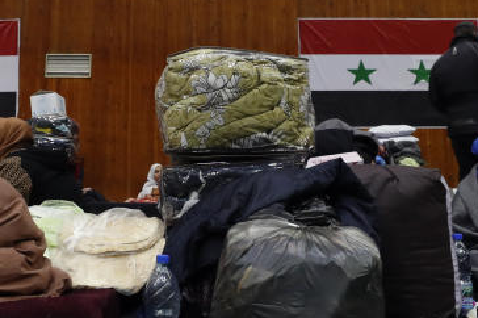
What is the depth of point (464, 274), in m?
2.81
